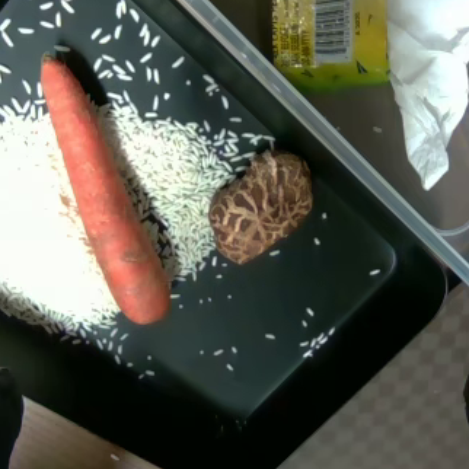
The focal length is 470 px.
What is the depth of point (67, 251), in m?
0.251
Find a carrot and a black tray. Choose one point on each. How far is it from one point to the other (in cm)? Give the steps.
Carrot: at (130, 264), depth: about 22.9 cm
Black tray: at (214, 421), depth: about 30.8 cm
Offset in the image plane: about 11.5 cm
Depth offset = 30.8 - 22.9 = 7.9 cm
Straight-line distance = sqrt(offset in the image plane^2 + depth offset^2) = sqrt(11.5^2 + 7.9^2) = 14.0 cm
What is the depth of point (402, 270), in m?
0.288
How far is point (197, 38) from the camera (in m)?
0.223
